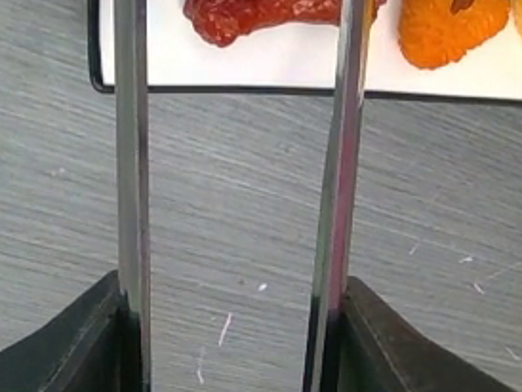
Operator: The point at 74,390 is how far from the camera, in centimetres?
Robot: Roughly 9.1cm
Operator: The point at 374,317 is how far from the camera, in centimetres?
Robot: Roughly 11.5cm
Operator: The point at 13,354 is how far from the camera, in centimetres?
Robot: Roughly 9.8cm
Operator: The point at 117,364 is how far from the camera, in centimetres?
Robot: Roughly 11.9cm
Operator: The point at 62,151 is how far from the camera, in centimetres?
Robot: Roughly 25.3cm
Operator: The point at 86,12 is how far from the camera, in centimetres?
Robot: Roughly 23.1cm
